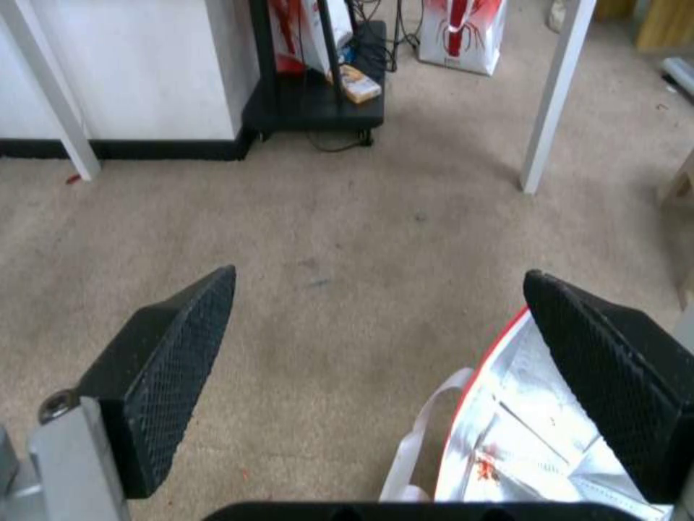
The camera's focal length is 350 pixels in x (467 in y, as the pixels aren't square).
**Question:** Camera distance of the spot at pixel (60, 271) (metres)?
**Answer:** 0.775 metres

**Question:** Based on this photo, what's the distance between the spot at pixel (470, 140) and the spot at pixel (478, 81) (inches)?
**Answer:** 13.5 inches

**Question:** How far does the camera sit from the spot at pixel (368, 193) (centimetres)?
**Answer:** 91.0 centimetres

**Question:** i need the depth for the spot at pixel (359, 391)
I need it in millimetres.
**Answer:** 590 millimetres

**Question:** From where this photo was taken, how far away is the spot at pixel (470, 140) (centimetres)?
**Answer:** 105.3 centimetres

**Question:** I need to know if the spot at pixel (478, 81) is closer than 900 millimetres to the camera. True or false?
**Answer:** false

